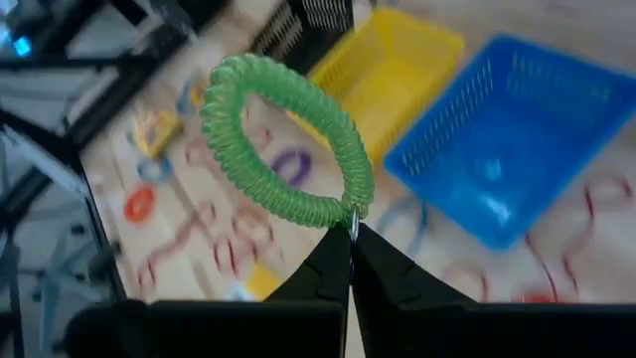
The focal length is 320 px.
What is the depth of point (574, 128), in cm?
27.1
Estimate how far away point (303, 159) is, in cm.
38.2
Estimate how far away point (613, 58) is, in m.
0.283
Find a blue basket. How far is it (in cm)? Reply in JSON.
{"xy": [533, 107], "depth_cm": 29.0}
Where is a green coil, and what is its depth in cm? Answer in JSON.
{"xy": [248, 74], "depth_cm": 9.6}
